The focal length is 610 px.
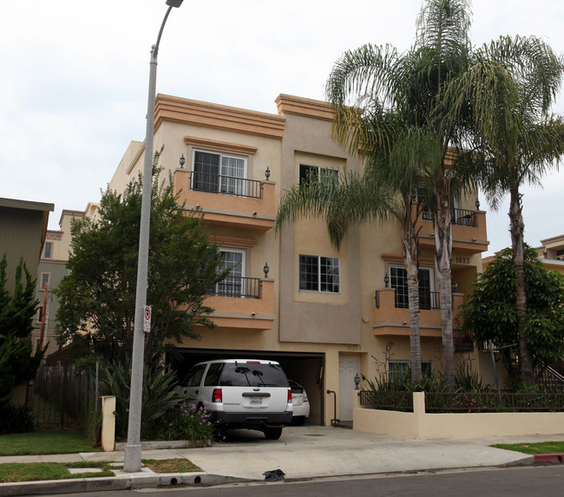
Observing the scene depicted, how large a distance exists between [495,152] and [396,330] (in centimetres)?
672

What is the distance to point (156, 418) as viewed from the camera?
13320mm

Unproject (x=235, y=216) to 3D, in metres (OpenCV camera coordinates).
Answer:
(-1.41, -0.97, 18.45)

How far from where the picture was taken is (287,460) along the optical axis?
11.2 metres

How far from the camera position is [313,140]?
68.6 feet

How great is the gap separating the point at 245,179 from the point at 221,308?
4.13 m

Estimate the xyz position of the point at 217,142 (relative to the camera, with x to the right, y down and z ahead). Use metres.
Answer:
(-2.06, -3.37, 19.33)

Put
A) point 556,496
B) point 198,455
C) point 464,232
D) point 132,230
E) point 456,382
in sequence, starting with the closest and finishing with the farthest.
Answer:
point 556,496, point 198,455, point 132,230, point 456,382, point 464,232

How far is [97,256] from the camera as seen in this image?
14391 millimetres

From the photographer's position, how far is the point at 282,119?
2031 cm

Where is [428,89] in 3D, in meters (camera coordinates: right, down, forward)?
(4.26, -4.63, 17.72)

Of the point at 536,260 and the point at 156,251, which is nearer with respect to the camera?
the point at 156,251

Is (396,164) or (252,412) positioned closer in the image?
(252,412)

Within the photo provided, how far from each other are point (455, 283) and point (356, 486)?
46.7 ft

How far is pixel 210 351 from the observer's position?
18516mm

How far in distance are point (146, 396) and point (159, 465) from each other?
9.18 ft

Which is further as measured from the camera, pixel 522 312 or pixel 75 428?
pixel 522 312

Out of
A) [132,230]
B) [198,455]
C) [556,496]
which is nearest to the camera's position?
[556,496]

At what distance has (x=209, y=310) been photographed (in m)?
15.3

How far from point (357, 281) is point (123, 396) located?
31.9 feet

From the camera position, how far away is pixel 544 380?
20.8 m

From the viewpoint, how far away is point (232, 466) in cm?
1055

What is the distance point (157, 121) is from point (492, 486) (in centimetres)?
1424
